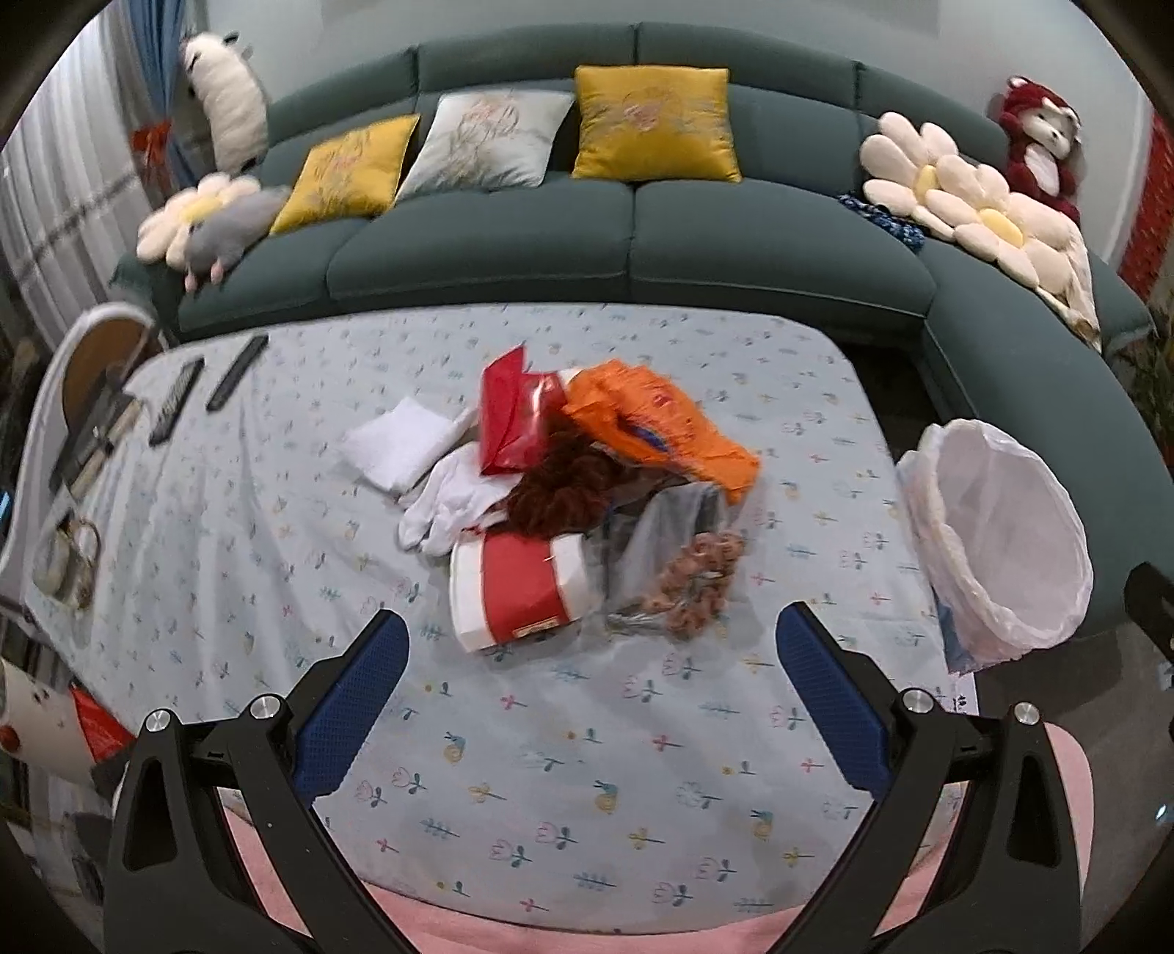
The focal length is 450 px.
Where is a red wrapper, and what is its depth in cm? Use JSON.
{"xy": [514, 414], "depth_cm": 31.7}
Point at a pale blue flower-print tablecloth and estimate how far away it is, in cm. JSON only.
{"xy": [219, 528], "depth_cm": 33.5}
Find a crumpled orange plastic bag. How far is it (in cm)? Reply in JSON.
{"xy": [661, 429], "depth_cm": 31.0}
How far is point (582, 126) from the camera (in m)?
0.953
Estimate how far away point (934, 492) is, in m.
0.293
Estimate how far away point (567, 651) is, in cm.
27.3
